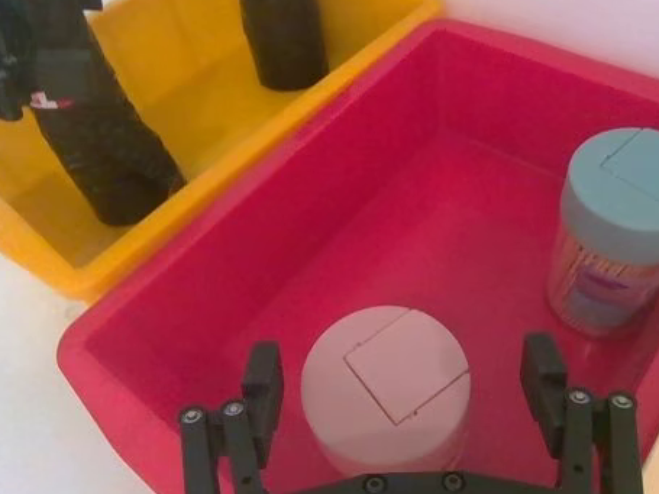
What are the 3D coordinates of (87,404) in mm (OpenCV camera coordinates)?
(-77, 51, 190)

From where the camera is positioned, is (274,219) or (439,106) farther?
(439,106)

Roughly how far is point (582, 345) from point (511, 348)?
0.031m

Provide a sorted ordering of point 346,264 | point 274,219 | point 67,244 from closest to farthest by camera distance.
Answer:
point 274,219 < point 346,264 < point 67,244

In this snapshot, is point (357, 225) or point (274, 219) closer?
point (274, 219)

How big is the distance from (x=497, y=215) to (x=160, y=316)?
171mm

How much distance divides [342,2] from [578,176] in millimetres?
218

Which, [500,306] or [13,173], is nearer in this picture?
[500,306]

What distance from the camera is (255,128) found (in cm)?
36.3

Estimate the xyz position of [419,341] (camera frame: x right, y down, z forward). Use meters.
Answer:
(0.027, 0.028, 0.167)

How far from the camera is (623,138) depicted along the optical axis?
0.651 ft

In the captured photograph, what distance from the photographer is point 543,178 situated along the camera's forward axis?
29.8cm

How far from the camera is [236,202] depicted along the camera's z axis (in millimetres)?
235

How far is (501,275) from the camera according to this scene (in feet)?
0.887

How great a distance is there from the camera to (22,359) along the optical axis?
0.294m

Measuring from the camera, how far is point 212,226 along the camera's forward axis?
0.752 ft

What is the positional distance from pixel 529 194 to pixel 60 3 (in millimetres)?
230

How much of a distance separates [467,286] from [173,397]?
0.466 feet

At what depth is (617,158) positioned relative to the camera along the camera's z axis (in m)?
0.193

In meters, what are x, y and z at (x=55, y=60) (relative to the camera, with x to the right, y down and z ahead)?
(-0.104, -0.071, 0.225)

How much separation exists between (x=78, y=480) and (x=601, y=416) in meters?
0.219

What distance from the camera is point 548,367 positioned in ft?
0.504

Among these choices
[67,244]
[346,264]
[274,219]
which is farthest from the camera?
[67,244]
